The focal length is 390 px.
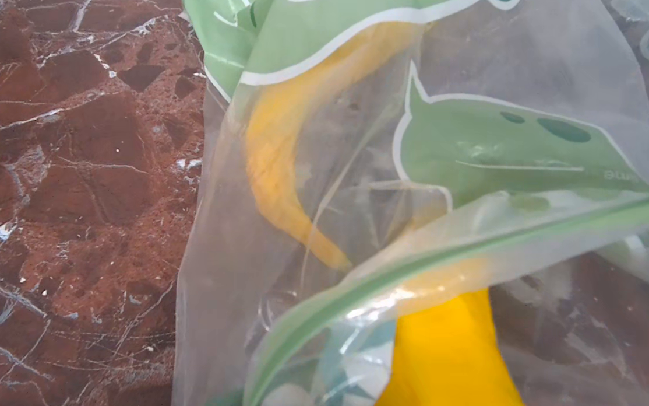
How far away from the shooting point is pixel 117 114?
0.24 meters

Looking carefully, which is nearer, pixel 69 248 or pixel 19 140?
pixel 69 248

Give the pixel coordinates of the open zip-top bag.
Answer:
(503, 103)

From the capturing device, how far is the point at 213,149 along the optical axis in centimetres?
23.3

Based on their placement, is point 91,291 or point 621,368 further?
point 621,368

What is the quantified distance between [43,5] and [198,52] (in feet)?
0.45

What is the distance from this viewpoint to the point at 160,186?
217mm

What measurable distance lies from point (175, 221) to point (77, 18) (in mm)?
186

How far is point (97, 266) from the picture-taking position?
192 mm

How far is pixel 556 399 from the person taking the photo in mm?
200

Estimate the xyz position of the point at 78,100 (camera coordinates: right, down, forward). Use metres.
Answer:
(-0.165, -0.065, 0.237)

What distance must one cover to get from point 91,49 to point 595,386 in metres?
0.34

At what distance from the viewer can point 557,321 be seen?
0.22 meters

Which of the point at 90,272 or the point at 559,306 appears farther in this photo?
the point at 559,306

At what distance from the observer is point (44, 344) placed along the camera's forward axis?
17.1 cm

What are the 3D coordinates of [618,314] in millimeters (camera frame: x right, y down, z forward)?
(137, 50, 222)

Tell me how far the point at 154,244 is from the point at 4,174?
110 mm

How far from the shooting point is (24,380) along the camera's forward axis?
163 millimetres
